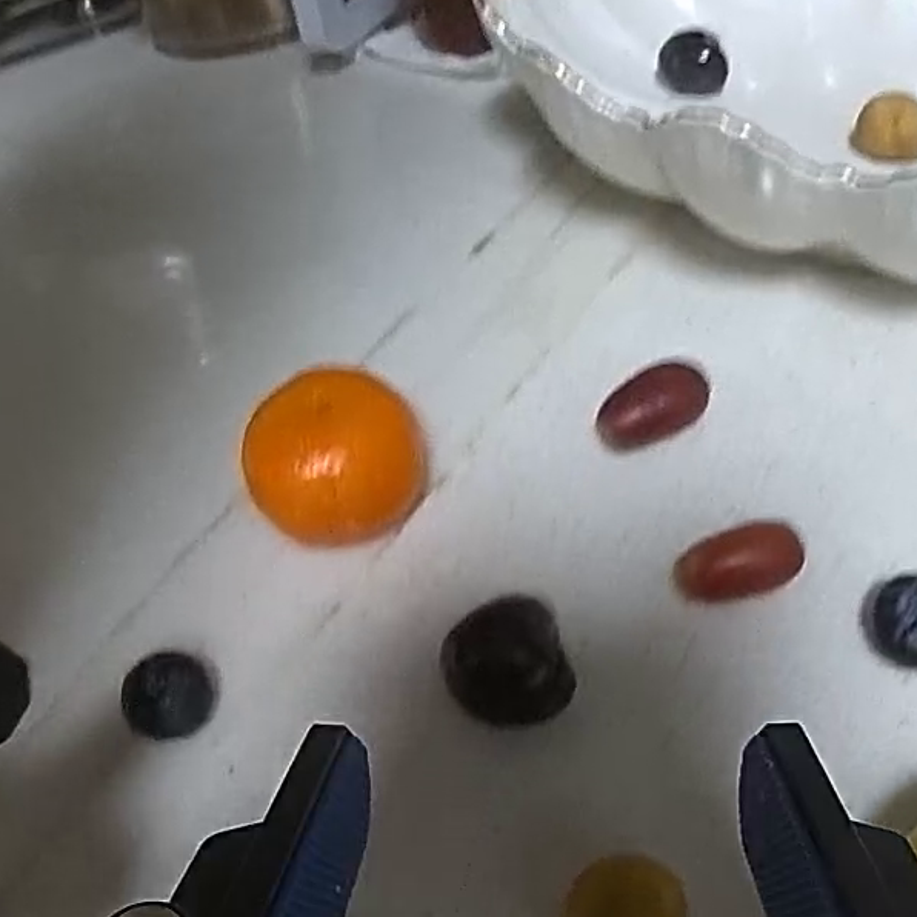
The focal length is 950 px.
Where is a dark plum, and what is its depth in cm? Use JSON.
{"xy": [506, 657], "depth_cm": 18.9}
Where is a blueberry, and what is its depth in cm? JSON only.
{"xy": [691, 60], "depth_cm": 33.8}
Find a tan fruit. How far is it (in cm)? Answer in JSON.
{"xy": [891, 126], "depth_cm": 29.9}
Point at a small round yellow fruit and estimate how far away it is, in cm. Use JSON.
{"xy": [626, 914], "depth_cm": 15.8}
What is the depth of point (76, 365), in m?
0.30
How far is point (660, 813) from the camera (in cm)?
18.5
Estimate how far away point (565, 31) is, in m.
0.34
